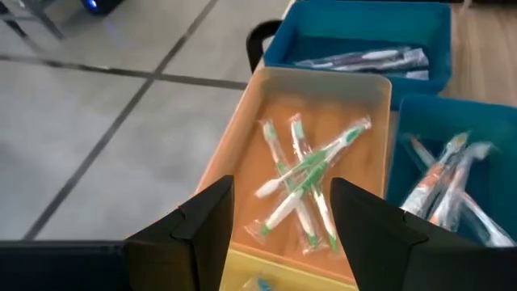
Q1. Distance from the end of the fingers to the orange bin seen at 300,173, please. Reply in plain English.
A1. From the fingertips, the distance to the orange bin seen at 300,173 comes to 22.4 centimetres.

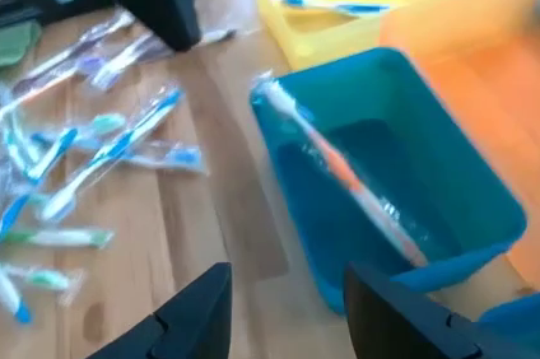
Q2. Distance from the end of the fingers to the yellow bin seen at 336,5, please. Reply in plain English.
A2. From the fingertips, the distance to the yellow bin seen at 336,5 comes to 43.1 centimetres.

